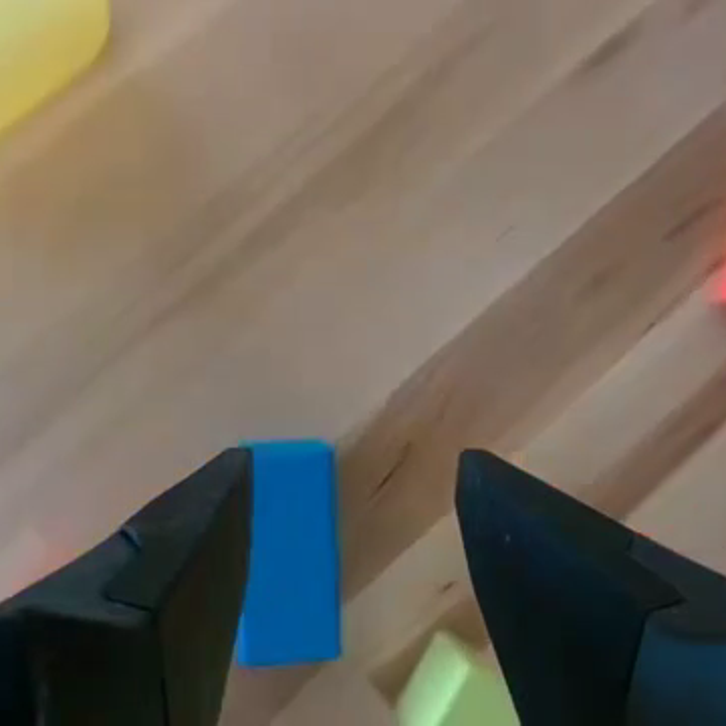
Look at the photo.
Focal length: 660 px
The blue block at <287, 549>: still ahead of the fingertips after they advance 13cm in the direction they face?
No.
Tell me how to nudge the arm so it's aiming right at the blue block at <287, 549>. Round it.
Left 2cm; down 6cm.
